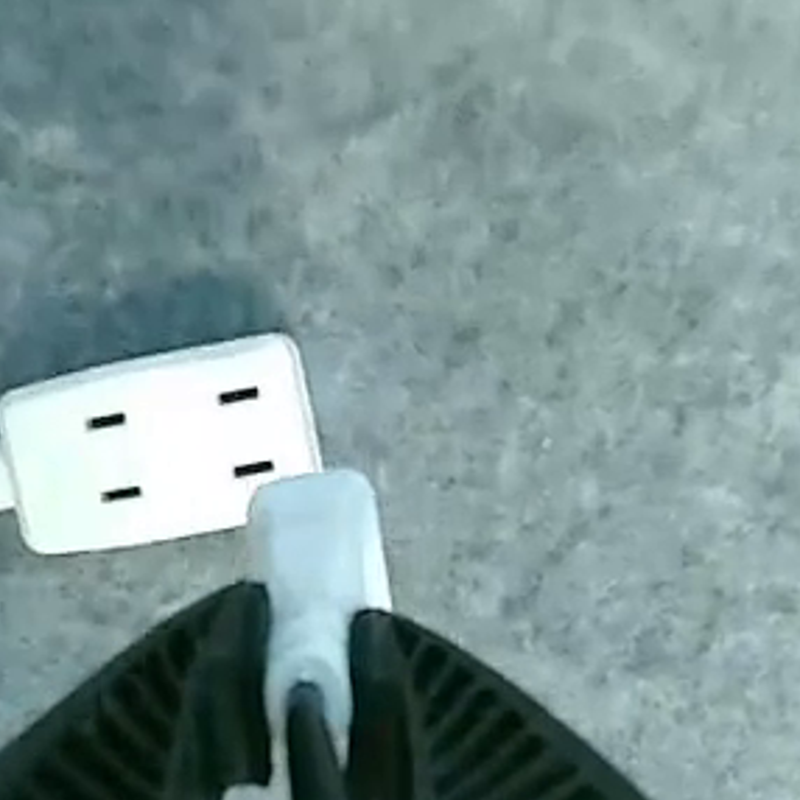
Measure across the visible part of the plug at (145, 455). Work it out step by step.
True size: about 3.0 cm
Opposite edges: (128, 363), (161, 541)
Apparent size = sqrt((161 - 128)^2 + (541 - 363)^2) = 181 px
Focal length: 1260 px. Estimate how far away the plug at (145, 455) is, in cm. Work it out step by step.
Depth = focal length * true size / apparent size = 1260 * 3.0 / 181 = 20.9 cm
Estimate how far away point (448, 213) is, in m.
0.214
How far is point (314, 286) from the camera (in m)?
0.216
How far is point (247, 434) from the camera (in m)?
0.202
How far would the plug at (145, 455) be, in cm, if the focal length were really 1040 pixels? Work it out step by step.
Depth = focal length * true size / apparent size = 1040 * 3.0 / 181 = 17.2 cm
